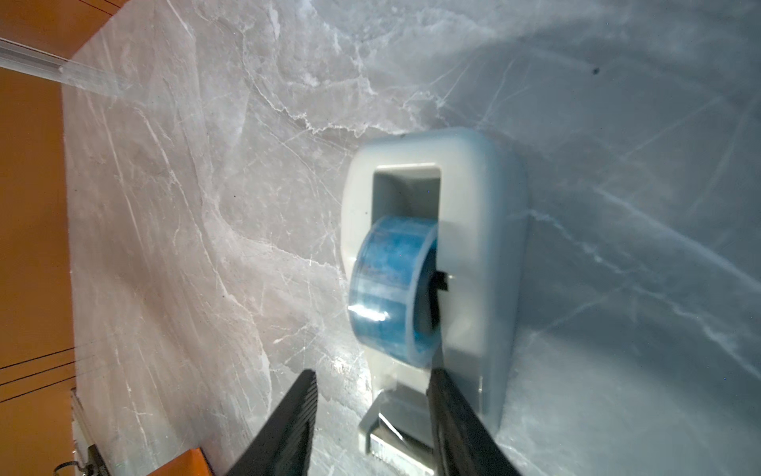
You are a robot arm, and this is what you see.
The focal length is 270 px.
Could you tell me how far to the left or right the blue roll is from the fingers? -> right by 0.2 inches
